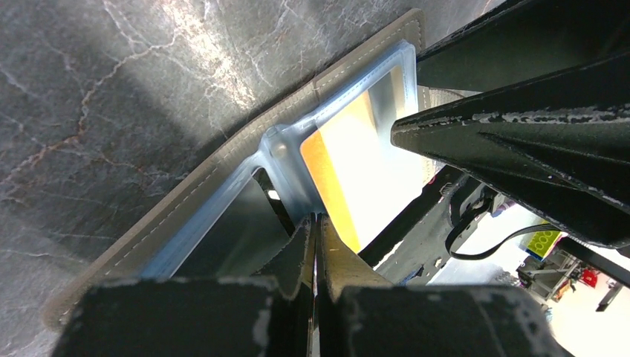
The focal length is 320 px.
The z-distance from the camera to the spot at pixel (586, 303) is 146.0 inches.
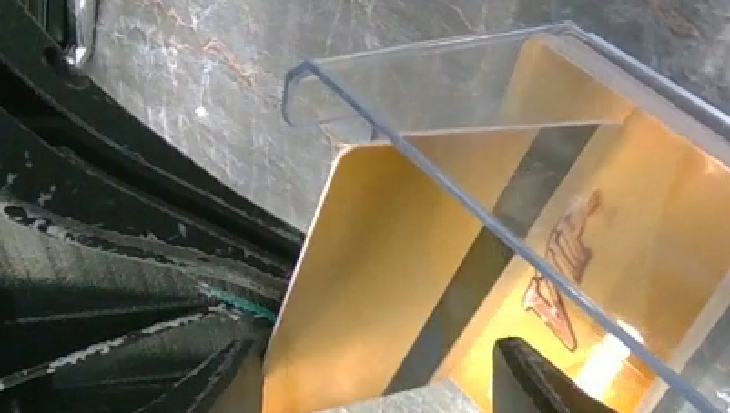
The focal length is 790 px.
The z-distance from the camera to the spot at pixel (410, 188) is 5.1 inches.
